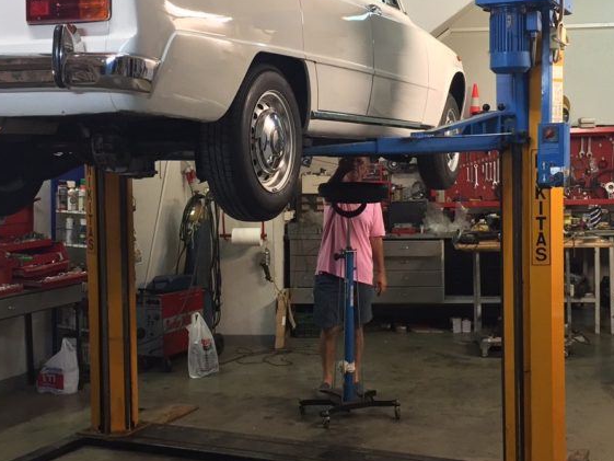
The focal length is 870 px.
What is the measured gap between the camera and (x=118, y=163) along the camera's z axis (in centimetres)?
332

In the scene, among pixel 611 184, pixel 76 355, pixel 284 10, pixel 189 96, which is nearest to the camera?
pixel 189 96

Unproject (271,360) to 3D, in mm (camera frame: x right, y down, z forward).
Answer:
(-301, 1123, 7549)

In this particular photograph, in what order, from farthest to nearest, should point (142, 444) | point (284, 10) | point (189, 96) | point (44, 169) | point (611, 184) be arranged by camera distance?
point (611, 184), point (142, 444), point (44, 169), point (284, 10), point (189, 96)

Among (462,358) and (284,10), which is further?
(462,358)

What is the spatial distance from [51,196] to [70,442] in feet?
8.53

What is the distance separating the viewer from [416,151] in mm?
4188

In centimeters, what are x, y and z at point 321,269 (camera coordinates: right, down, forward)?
(10, 27, 590)

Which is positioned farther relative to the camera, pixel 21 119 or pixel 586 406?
pixel 586 406

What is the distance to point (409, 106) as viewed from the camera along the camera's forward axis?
4464 millimetres

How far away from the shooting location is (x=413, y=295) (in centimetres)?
839

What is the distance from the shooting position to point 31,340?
22.7 feet

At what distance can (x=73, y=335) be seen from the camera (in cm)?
716

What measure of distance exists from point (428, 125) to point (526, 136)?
0.74 meters

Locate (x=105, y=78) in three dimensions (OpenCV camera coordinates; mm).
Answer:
(-561, -425, 2432)

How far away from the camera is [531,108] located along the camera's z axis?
13.8 feet

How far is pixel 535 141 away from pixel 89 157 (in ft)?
6.90

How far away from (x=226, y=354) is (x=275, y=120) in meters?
4.96

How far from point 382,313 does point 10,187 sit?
5533 millimetres

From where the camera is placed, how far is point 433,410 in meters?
5.95

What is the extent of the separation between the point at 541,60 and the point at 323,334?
8.94 ft

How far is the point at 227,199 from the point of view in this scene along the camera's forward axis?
3066 mm
